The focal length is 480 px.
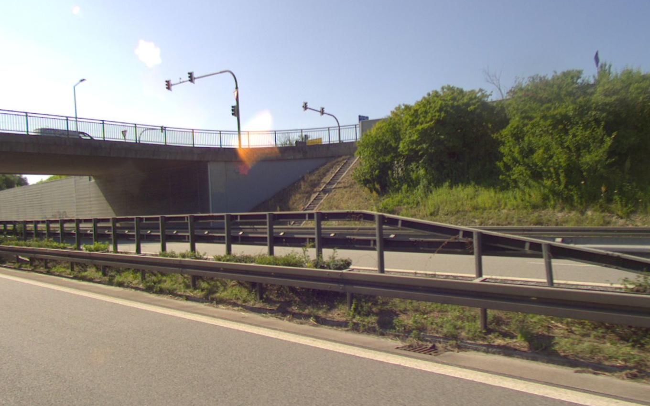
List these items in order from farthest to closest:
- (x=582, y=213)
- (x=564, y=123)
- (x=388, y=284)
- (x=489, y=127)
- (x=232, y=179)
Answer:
(x=232, y=179), (x=489, y=127), (x=564, y=123), (x=582, y=213), (x=388, y=284)

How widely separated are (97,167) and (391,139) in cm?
2191

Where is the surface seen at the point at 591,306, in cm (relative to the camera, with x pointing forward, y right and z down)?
(488, 265, 101)

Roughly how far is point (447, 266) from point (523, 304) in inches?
192

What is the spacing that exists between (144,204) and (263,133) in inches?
517

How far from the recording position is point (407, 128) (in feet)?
88.9

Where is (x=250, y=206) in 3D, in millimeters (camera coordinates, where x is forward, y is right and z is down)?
(36031, -5743, 225)

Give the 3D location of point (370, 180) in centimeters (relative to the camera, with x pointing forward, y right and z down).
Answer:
(2852, 265, -128)

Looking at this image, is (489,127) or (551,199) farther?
(489,127)

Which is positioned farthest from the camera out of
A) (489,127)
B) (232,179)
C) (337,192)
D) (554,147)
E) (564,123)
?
(232,179)

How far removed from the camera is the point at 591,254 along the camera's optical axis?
633 centimetres

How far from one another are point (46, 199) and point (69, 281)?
5542cm

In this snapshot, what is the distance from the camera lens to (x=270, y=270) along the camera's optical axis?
7.60 metres

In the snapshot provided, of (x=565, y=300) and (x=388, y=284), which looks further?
(x=388, y=284)

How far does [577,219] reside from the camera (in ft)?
65.0

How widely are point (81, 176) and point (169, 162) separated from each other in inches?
664

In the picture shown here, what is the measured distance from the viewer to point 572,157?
20.6 meters

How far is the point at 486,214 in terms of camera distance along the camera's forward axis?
22418 millimetres

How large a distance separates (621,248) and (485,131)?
74.5ft

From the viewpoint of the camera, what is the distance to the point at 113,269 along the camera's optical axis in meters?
12.7

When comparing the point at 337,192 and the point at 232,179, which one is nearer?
the point at 337,192

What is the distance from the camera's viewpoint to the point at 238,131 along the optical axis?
35954mm

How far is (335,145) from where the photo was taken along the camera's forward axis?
3594cm
